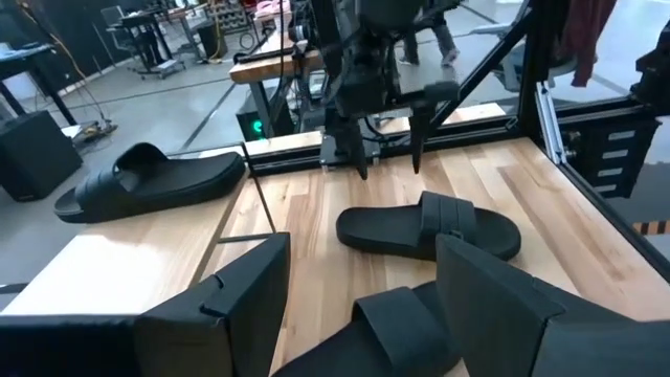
### how far is the strap @ (410, 335) off the gripper centerline, left or right?
6.3 cm to the right, roughly.

### In the tool frame, what's the up-or-down component of the offset to the strap @ (410, 335) from the tool axis?
About 19.7 cm down.

### How much more must the gripper move forward for its fingers to be level with the strap @ (410, 335)?
Close to 17.4 cm.

